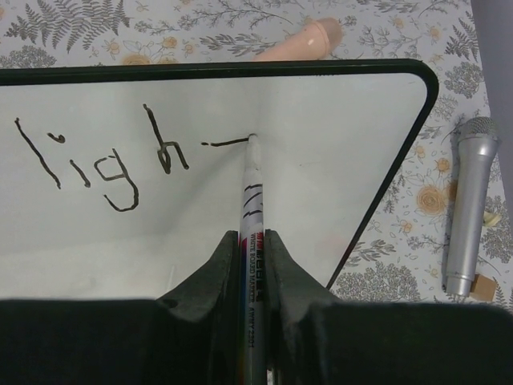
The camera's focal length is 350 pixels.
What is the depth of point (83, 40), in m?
0.454
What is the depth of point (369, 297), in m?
0.426
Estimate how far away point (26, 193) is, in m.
0.195
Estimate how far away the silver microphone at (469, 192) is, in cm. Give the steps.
Real span ≈ 23.1 cm
Opposite edges: (449, 293), (484, 117)
Apparent span = √((484 − 449)² + (293 − 117)²) = 179 px
Depth = focal length × real span / apparent span = 350 × 23.1 / 179 = 45.2 cm
